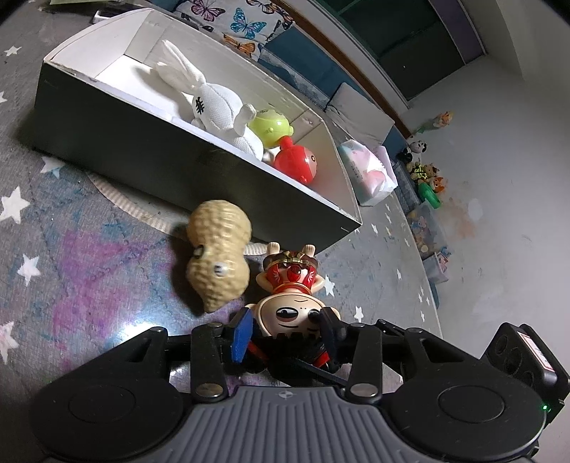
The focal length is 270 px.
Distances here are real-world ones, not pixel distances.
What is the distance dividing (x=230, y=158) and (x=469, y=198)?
2368 mm

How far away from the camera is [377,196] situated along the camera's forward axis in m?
0.450

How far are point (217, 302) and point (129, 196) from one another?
9.9 centimetres

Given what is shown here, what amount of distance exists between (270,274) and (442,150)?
2657 mm

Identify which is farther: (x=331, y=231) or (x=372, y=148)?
(x=372, y=148)

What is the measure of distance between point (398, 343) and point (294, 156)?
224 millimetres

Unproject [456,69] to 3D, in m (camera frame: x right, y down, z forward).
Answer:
(2.004, -2.135, 2.085)

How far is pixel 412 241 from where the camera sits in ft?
2.133

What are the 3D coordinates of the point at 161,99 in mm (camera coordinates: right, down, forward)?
(-129, -154, 218)

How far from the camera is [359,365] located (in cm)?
7.2

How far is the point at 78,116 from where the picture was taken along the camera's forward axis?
0.102m

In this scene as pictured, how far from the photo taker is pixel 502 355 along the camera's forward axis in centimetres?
13.9

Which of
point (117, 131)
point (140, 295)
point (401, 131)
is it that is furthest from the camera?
point (401, 131)

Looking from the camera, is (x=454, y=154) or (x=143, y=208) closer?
(x=143, y=208)

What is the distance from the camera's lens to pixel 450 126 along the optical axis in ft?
6.824

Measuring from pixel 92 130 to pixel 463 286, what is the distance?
225.0 centimetres

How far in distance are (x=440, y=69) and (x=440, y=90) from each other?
0.289m

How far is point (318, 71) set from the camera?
63.27 inches

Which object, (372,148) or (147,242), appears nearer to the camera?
(147,242)

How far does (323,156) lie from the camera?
1.007 ft

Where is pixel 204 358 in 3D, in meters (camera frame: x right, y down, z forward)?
(-0.026, 0.034, 0.076)

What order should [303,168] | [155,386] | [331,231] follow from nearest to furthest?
[155,386] < [331,231] < [303,168]

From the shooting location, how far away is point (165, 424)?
45 millimetres
